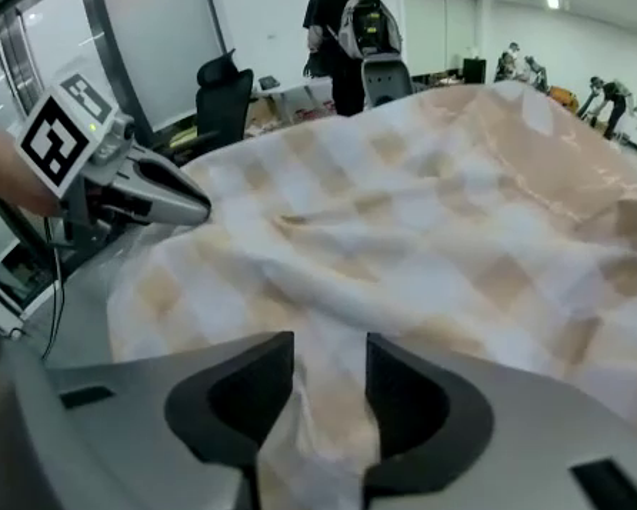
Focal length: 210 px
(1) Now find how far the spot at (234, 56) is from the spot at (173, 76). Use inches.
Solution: 23.2 in
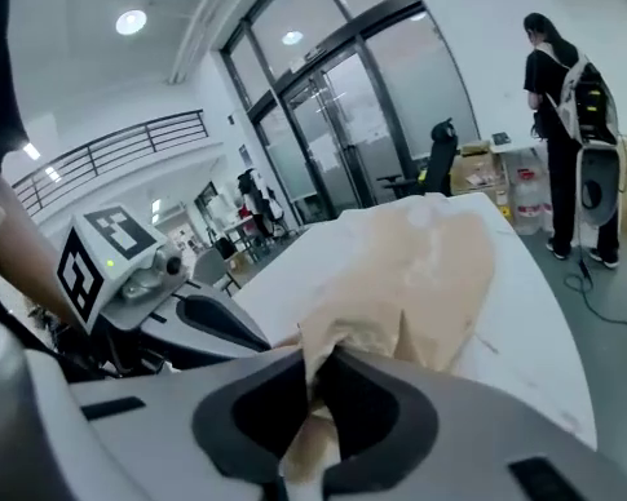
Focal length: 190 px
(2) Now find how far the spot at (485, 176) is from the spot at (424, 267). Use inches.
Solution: 70.5 in
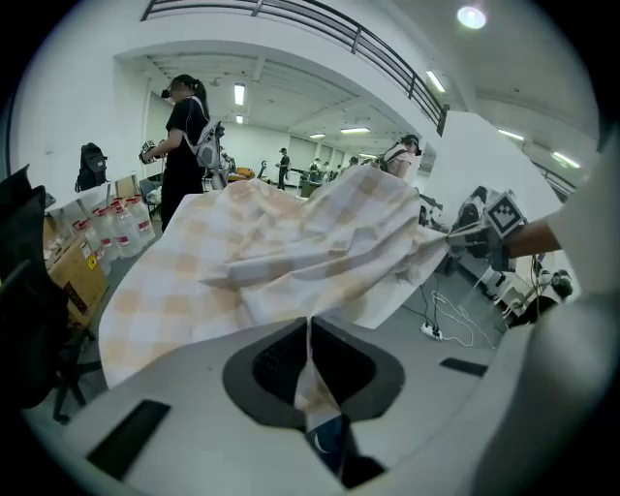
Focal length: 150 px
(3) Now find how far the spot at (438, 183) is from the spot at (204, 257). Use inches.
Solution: 182.3 in
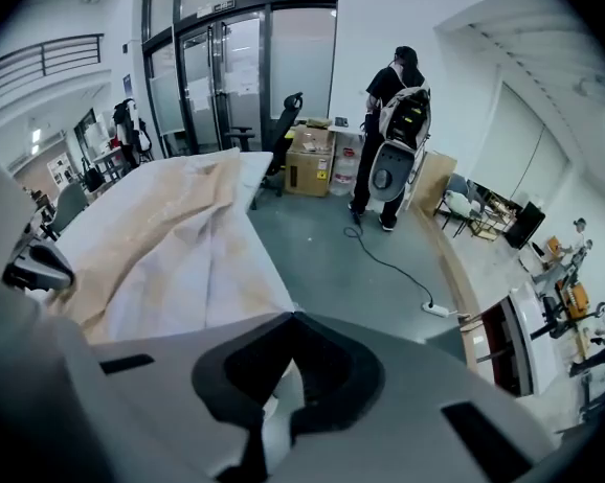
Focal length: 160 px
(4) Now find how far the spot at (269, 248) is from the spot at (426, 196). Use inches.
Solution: 94.2 in
